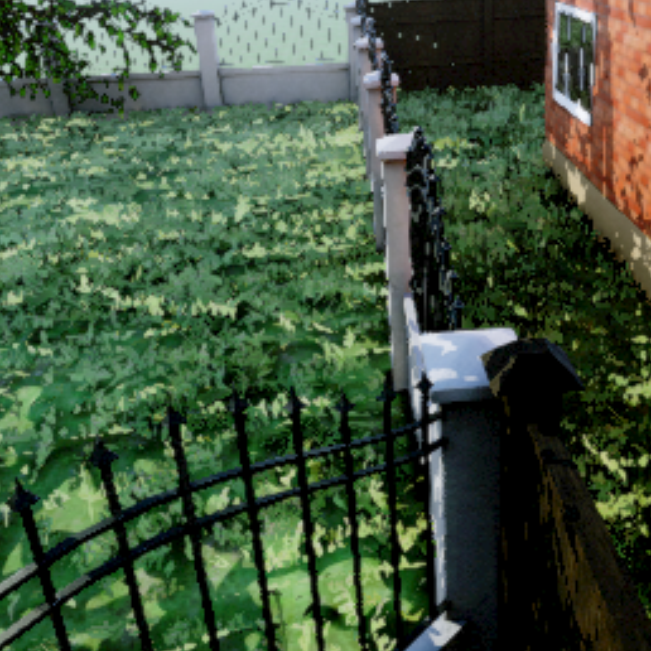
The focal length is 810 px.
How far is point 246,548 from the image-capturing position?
235 inches

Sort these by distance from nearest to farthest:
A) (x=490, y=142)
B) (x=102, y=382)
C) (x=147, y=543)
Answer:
1. (x=147, y=543)
2. (x=102, y=382)
3. (x=490, y=142)

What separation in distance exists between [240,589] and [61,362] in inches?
161

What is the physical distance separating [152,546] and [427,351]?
5.07 ft

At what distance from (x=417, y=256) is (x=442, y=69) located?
14828mm

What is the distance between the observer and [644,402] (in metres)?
7.00

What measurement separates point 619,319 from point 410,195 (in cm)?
329

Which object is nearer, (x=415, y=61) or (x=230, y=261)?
(x=230, y=261)

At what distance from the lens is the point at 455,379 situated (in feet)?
10.7

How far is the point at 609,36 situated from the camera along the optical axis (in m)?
9.30

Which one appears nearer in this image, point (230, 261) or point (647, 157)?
point (647, 157)

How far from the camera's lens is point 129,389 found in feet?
26.4

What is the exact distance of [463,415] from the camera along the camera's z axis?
3.36 m

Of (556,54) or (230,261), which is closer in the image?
(230,261)

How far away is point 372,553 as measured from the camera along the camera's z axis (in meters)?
5.77

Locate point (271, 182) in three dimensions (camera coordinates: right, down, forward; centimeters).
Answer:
(-89, -245, 1370)

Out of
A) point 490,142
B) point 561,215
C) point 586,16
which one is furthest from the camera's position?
point 490,142

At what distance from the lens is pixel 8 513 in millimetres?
6634

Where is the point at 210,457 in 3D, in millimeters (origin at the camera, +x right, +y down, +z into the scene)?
(-934, 1086, 6863)

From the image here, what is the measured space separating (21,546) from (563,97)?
9243 millimetres

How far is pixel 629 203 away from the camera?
9089 millimetres

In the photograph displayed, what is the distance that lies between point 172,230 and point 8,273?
225 cm

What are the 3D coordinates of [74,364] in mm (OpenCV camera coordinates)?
(-2608, 388, 8702)
